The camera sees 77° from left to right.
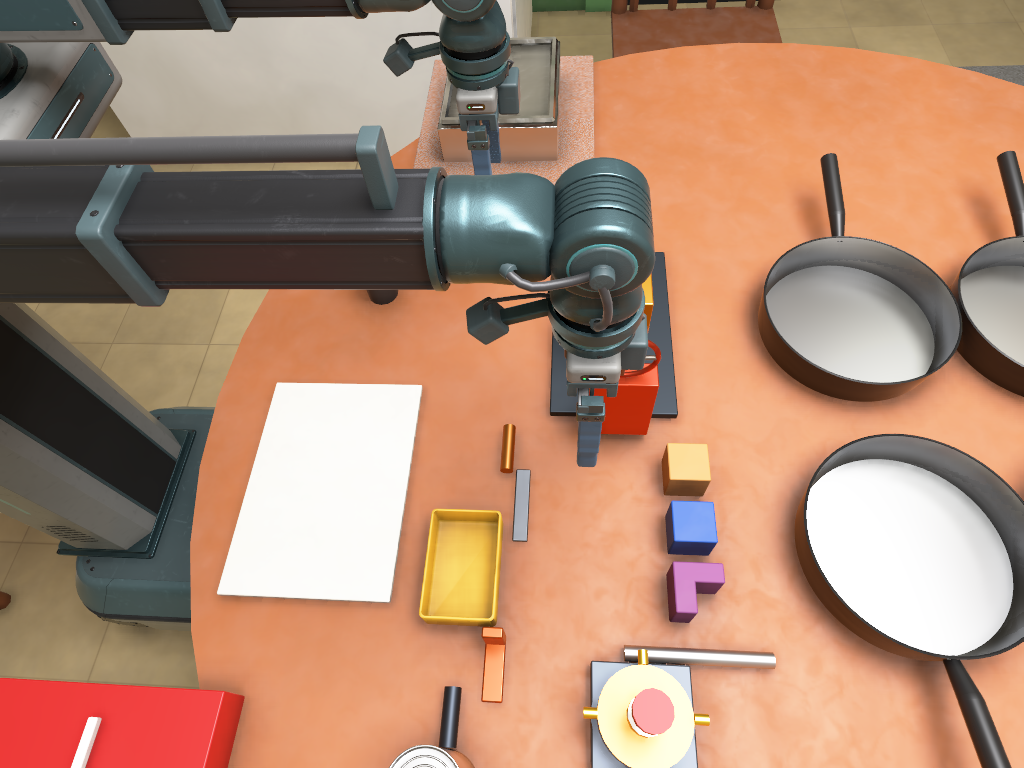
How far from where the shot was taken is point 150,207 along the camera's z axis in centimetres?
39.8

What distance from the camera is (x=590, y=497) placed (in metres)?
0.767

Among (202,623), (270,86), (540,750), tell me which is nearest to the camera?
(540,750)

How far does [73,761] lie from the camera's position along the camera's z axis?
60.4cm

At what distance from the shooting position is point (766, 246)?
0.948 meters

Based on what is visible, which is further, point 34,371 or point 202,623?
point 34,371

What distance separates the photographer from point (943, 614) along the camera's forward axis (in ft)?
2.201

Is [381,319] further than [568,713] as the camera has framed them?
Yes

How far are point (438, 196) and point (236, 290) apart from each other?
5.895 feet

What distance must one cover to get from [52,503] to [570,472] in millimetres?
895

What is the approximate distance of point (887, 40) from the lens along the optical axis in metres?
2.411

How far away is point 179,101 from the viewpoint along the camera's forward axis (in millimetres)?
2087

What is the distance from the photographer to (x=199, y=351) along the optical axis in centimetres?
186.9

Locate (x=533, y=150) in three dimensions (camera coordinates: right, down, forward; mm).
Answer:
(35, -378, 1043)

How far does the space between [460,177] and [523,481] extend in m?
0.460

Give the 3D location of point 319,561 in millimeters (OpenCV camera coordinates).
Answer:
(-221, 204, 740)

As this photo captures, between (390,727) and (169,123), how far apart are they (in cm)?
219.6

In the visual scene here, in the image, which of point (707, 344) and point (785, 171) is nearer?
point (707, 344)

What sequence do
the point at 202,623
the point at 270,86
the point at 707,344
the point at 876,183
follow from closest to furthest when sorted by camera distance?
1. the point at 202,623
2. the point at 707,344
3. the point at 876,183
4. the point at 270,86

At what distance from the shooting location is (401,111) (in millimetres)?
2071

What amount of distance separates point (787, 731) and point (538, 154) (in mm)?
858

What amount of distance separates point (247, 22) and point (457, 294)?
145.1 centimetres

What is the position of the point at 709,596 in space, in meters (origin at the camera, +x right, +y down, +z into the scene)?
(0.214, 0.231, 0.700)
